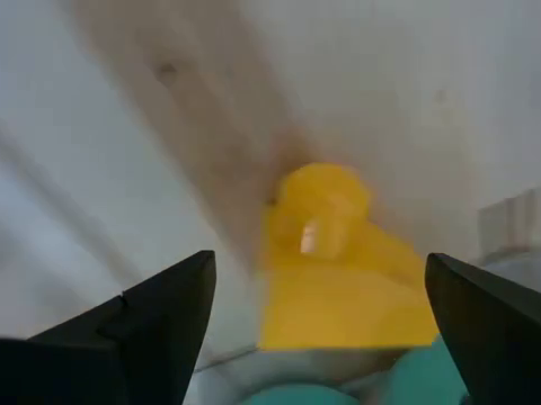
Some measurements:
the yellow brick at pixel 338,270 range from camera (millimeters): 109
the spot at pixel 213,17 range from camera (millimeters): 95
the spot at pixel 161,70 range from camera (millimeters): 101
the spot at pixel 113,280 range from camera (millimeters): 142
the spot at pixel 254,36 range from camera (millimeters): 98
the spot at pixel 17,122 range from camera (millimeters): 106
